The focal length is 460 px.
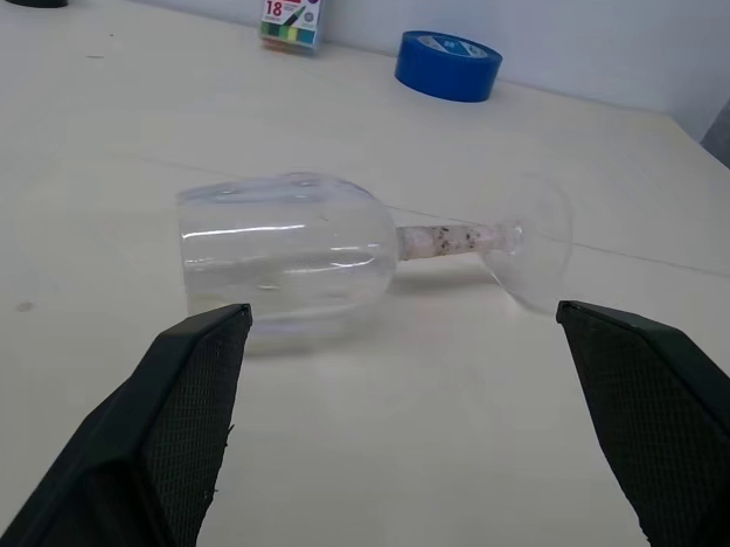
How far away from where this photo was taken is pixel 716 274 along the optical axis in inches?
12.45

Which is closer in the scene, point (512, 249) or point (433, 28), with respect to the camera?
point (512, 249)

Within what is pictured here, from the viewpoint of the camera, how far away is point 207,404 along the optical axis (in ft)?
0.25

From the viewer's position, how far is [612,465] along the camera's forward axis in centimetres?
8.2

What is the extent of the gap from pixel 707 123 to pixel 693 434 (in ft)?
2.48

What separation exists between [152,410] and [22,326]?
0.16 metres

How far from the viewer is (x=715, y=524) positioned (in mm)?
61

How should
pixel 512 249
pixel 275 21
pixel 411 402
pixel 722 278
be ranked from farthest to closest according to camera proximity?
pixel 275 21
pixel 722 278
pixel 512 249
pixel 411 402

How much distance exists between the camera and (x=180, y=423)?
0.217ft

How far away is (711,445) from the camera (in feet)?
0.20

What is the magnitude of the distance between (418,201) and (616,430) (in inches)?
9.76

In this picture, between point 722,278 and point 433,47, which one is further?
point 433,47

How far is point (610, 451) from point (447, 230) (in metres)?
0.15

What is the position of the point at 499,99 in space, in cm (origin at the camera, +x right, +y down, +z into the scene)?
(16.4, -21.2, 55.5)

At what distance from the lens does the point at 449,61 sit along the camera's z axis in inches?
19.49

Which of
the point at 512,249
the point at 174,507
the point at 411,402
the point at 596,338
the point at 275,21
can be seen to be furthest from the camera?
the point at 275,21

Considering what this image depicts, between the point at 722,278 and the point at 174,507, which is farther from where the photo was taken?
the point at 722,278

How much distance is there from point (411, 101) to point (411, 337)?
35.2 centimetres

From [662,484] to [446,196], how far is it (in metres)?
0.27

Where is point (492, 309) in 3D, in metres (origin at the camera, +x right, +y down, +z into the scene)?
(0.068, 0.019, 0.243)

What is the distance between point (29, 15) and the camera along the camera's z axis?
0.46 m

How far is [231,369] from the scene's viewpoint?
0.09m

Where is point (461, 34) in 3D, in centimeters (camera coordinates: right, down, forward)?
(12.6, -31.1, 59.0)
